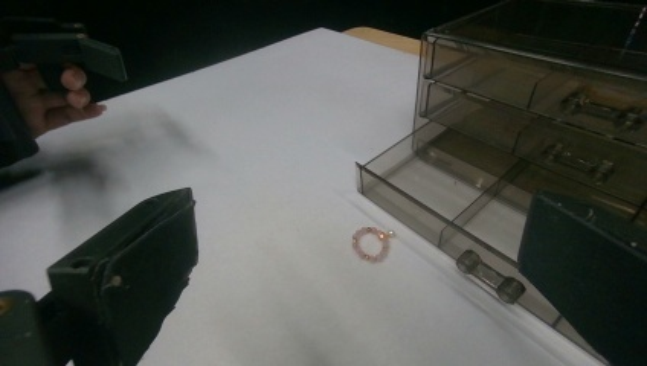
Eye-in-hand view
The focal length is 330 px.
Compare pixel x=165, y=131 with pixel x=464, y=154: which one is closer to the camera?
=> Pixel x=464, y=154.
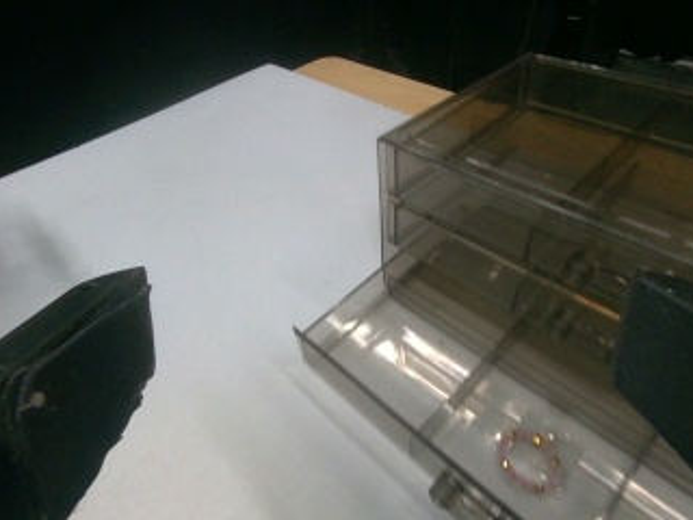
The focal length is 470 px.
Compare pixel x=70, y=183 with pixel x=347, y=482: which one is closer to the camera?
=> Pixel x=347, y=482.
